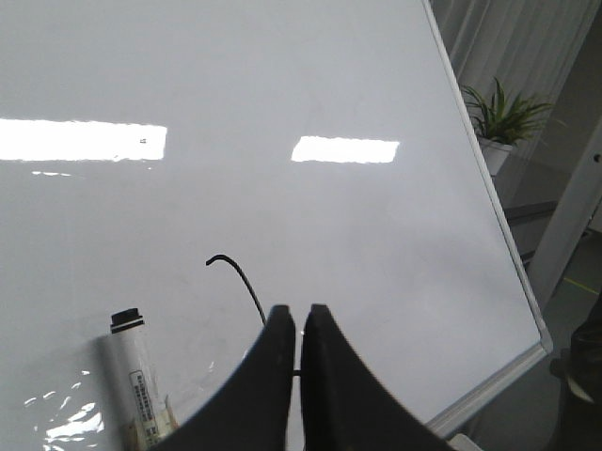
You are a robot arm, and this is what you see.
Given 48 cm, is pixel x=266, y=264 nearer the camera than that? yes
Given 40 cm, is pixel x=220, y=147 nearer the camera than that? yes
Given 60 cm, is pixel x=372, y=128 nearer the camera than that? yes
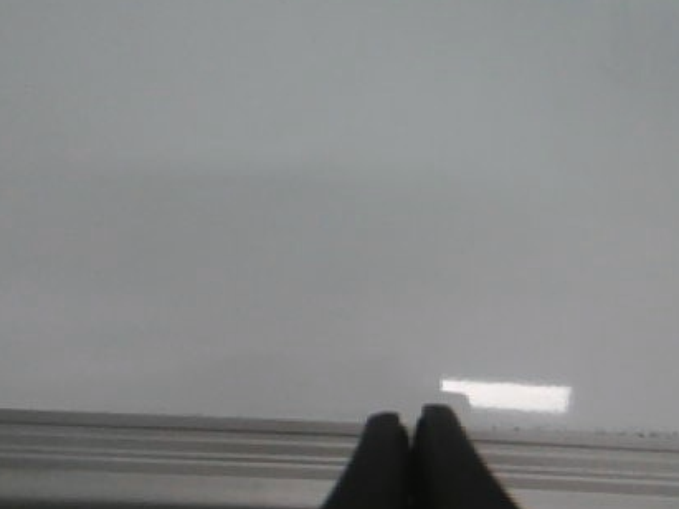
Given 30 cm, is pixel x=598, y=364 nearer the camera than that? yes
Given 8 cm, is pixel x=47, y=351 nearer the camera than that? no
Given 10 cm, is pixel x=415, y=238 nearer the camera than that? no
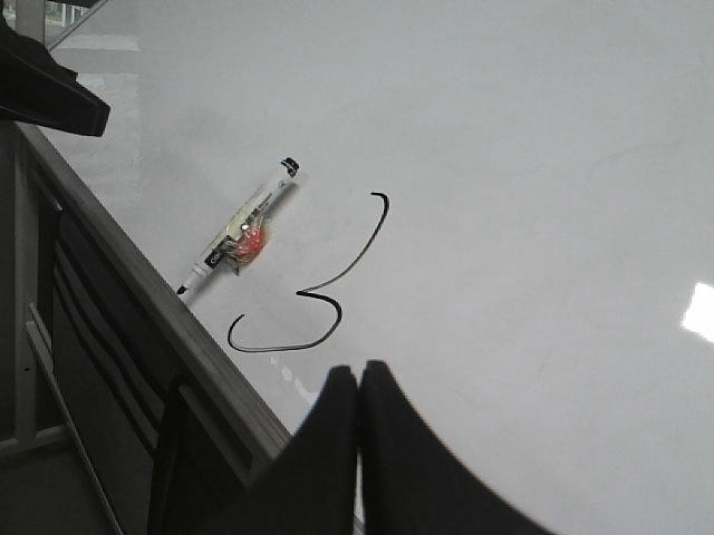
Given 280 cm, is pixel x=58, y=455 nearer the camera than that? yes
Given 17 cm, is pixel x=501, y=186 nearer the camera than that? no
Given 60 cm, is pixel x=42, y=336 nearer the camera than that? no
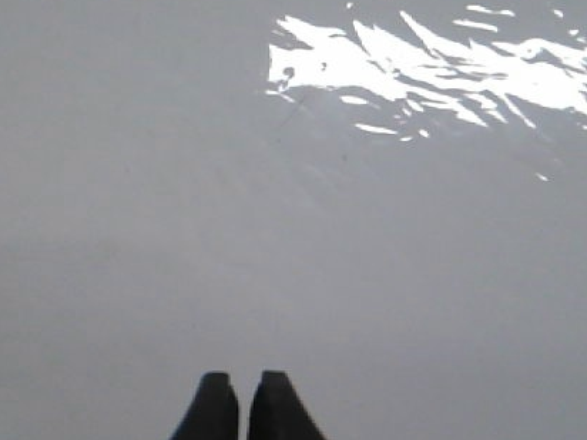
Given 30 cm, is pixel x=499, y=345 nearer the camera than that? yes
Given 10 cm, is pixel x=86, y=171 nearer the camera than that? no
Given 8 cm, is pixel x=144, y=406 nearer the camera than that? no
